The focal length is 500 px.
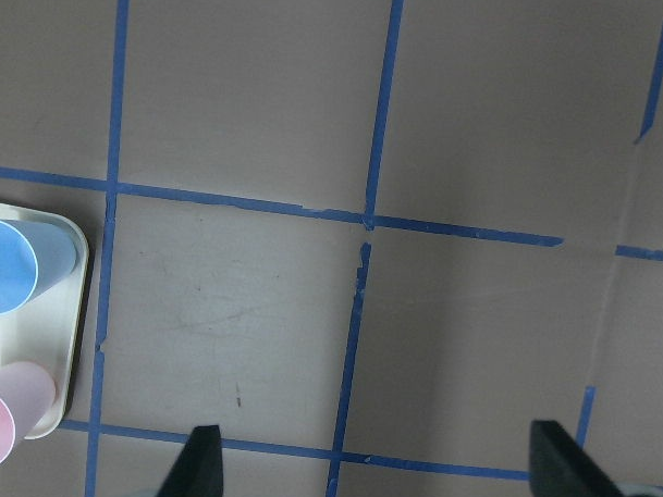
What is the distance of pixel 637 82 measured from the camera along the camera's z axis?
458 mm

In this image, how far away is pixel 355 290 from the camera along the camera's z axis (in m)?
0.482

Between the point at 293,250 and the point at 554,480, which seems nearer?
the point at 554,480

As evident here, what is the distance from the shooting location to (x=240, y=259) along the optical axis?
477mm

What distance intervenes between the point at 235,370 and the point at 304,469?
0.124 metres

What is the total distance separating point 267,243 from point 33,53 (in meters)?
0.267

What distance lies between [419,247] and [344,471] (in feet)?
0.782

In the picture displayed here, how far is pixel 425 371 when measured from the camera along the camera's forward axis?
49.3 cm

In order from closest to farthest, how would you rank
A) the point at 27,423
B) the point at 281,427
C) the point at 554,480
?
1. the point at 554,480
2. the point at 27,423
3. the point at 281,427

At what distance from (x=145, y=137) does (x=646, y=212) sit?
47.1 centimetres

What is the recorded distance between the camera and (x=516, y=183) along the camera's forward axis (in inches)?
18.48

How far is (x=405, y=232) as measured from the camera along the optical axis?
0.475m

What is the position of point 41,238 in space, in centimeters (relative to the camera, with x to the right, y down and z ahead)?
(-23.6, -0.8, 41.2)

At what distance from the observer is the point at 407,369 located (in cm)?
49.3

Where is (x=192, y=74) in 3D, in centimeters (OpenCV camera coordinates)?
(-12.5, -15.6, 45.4)

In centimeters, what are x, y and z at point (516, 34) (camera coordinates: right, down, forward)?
(16.5, -19.2, 45.1)

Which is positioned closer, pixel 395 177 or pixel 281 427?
pixel 395 177

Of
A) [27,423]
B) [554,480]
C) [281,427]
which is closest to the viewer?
[554,480]

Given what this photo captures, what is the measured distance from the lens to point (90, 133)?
1.511 ft

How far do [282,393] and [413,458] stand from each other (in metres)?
0.148

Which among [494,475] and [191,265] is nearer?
[191,265]

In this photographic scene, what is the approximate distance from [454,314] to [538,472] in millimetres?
352

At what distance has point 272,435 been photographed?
50.1 cm
